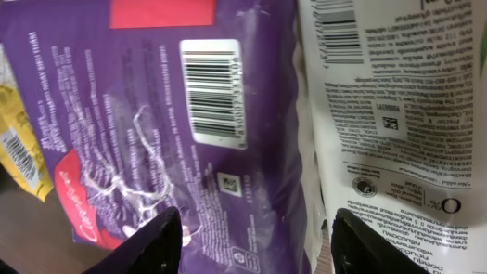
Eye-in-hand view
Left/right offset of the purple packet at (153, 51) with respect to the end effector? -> left by 3.1 cm
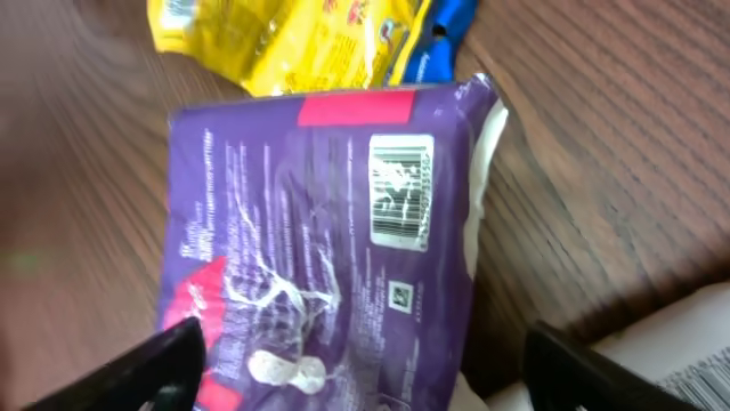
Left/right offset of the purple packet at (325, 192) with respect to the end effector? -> left by 1.1 cm
